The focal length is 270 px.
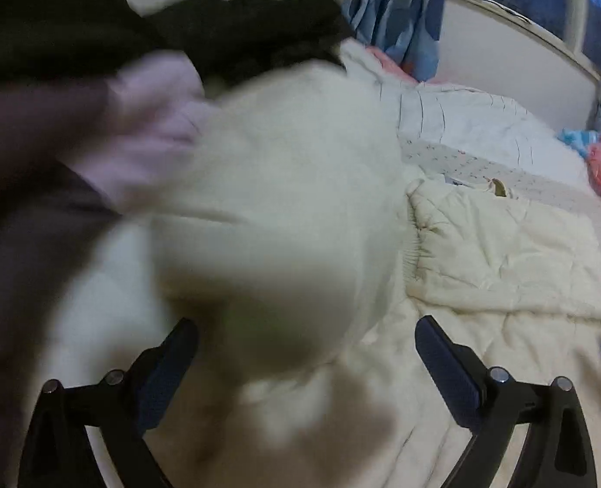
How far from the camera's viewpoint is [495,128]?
1.797 feet

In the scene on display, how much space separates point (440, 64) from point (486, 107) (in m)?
0.30

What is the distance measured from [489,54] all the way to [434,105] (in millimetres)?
555

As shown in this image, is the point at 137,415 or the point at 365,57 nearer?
the point at 137,415

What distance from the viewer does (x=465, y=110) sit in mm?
595

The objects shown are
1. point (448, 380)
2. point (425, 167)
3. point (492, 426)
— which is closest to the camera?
point (492, 426)

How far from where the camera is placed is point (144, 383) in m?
0.06

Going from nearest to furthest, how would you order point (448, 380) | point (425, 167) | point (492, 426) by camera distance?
1. point (492, 426)
2. point (448, 380)
3. point (425, 167)

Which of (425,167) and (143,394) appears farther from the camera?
(425,167)

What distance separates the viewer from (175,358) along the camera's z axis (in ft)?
0.28

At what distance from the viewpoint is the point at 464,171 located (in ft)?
1.41

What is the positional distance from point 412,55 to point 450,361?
3.343ft

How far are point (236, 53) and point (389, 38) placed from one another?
65.5 cm

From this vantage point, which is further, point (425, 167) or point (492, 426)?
point (425, 167)

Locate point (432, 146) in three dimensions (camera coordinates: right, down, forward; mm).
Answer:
(273, -205, 484)

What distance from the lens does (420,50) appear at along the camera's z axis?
0.69 metres

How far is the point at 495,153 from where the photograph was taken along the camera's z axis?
507mm

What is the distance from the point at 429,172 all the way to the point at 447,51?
768mm

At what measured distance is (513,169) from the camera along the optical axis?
46.8 cm

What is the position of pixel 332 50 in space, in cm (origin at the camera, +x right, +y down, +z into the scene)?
(6.8, -42.5, 47.4)

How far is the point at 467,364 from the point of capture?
6.9 cm

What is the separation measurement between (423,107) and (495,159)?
0.23 metres

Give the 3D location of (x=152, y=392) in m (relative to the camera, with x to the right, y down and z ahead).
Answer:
(-0.047, 0.046, 0.065)
